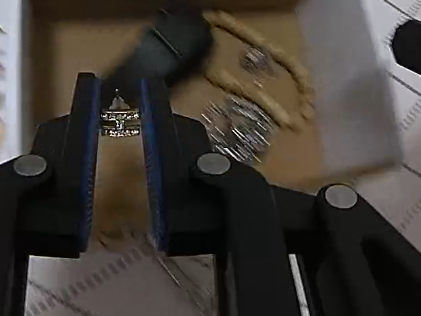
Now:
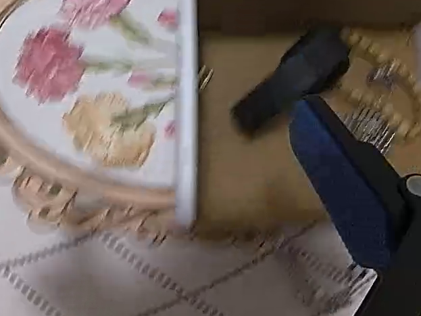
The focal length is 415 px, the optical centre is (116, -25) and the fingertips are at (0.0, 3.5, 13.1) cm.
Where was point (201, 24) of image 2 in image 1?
[35, 3]
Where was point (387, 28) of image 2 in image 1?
[265, 6]
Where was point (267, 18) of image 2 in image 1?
out of view
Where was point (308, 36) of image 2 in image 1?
[166, 14]
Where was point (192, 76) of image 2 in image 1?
[17, 59]
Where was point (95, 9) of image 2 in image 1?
out of view
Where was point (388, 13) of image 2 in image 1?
out of view
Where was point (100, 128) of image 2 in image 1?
out of view
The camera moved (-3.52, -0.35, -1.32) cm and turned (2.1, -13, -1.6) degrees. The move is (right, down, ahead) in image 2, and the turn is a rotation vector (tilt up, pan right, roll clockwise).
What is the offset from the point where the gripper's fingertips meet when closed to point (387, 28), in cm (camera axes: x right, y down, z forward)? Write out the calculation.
Same point in image 1: (265, 6)
Lens distortion: too large to triangulate
Depth by eye ~ 23.6 cm
Right of the camera ~ 18.3 cm
Down from the camera ~ 3.6 cm
Offset = (right, down, depth) - fingertips = (18.3, 3.6, 23.6) - (0.0, 3.5, 13.1) = (18.3, 0.1, 10.5) cm
Between the fingers? no
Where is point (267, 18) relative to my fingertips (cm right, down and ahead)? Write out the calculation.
Same point in image 1: out of view, so can't triangulate
Depth by eye ~ 22.9 cm
Right of the camera ~ 8.7 cm
Down from the camera ~ 2.5 cm
Offset = (right, down, depth) - fingertips = (8.7, 2.5, 22.9) - (0.0, 3.5, 13.1) = (8.7, -1.0, 9.8) cm
Between the fingers? no
